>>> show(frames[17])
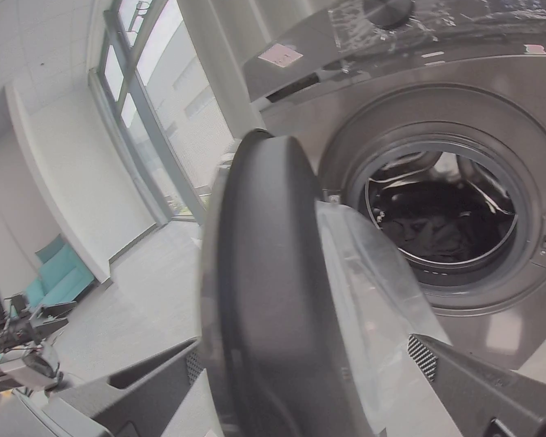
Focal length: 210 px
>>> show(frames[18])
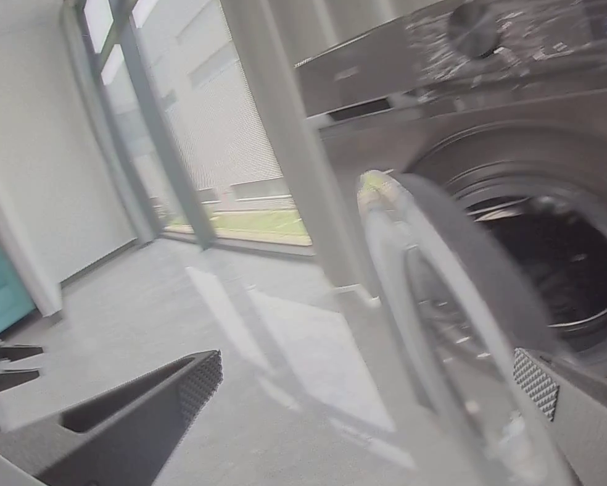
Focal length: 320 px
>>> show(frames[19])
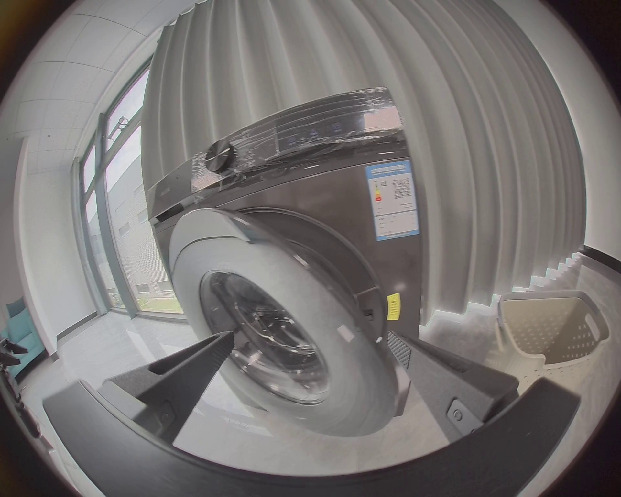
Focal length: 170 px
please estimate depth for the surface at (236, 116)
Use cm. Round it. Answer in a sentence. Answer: Relative to the camera, the surface at (236, 116) sits at a depth of 63 centimetres.
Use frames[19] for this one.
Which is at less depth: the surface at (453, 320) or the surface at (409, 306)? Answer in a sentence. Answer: Of the surface at (453, 320) and the surface at (409, 306), the shallower in depth is the surface at (409, 306).
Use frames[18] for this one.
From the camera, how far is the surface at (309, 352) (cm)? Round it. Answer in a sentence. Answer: The camera sees the surface at (309, 352) at a depth of 115 centimetres.
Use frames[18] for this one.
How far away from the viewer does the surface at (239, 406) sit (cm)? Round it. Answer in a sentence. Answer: The surface at (239, 406) has a depth from the camera of 104 centimetres.
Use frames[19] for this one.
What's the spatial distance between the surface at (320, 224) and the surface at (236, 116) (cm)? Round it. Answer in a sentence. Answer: In the real scene, the surface at (320, 224) and the surface at (236, 116) are separated by 79 centimetres, point to point.
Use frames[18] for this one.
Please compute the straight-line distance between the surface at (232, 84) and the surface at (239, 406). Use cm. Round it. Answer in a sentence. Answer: The 3D distance between the surface at (232, 84) and the surface at (239, 406) comes to 147 centimetres.
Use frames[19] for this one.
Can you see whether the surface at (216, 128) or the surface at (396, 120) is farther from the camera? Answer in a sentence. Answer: Comparing the surface at (396, 120) and the surface at (216, 128), the more distant object is the surface at (216, 128).
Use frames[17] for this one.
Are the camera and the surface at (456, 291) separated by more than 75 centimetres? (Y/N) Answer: N
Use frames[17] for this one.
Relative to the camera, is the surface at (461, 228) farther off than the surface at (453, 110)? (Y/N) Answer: Y
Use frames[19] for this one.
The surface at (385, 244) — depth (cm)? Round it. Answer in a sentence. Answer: The distance between the camera and the surface at (385, 244) comes out to 24 centimetres.
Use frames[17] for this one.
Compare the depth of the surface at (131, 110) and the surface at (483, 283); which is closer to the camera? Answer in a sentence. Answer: In the comparison between the surface at (131, 110) and the surface at (483, 283), the closer to the camera is the surface at (483, 283).
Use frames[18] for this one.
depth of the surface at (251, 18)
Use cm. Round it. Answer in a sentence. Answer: The range from the camera to the surface at (251, 18) is 95 centimetres.
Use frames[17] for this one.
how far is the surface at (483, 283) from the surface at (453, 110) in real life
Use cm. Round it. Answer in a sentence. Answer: The distance separating the surface at (453, 110) and the surface at (483, 283) is roughly 31 centimetres.
